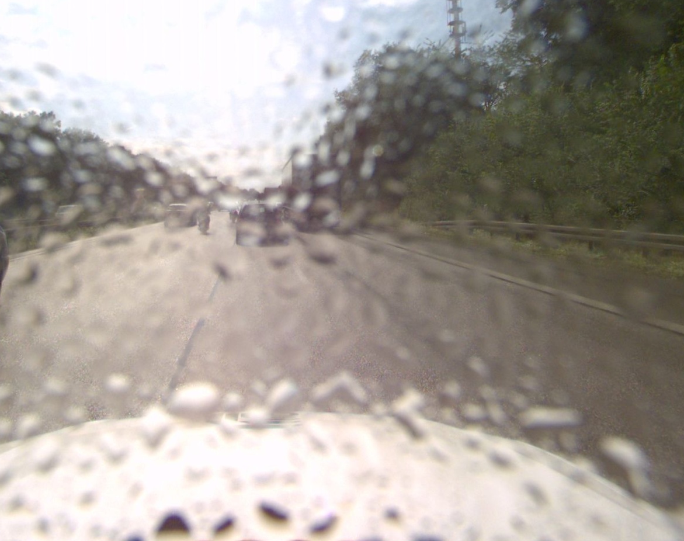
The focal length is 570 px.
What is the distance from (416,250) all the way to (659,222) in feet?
21.3

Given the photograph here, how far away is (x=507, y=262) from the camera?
558 inches

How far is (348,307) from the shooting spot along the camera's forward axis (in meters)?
8.25

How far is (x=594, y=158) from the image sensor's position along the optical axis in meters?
19.7

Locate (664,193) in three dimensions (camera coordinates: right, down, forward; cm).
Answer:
(857, -219, 1708)

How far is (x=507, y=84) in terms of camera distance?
51278 mm

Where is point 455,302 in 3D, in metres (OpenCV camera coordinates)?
(1.59, 0.42, 8.92)

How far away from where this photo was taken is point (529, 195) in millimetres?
24091

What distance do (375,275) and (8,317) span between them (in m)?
7.05

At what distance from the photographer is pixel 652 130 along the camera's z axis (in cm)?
1697

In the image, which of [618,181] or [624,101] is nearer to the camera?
[618,181]

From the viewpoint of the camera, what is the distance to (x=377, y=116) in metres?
54.3

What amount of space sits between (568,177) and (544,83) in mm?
8852

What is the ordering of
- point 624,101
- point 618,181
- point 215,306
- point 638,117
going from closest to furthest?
point 215,306 → point 618,181 → point 638,117 → point 624,101

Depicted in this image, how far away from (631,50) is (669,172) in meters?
13.1

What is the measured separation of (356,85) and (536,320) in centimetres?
6103

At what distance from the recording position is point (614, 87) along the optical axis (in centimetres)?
2183

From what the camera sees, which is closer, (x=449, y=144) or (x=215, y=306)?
(x=215, y=306)

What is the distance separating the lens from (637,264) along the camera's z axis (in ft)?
43.5

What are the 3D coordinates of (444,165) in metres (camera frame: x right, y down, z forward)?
(5.81, -6.21, 34.52)

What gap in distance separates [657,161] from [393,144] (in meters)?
35.1

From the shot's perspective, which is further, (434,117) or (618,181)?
(434,117)

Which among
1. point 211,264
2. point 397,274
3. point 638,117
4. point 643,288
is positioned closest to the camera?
point 643,288
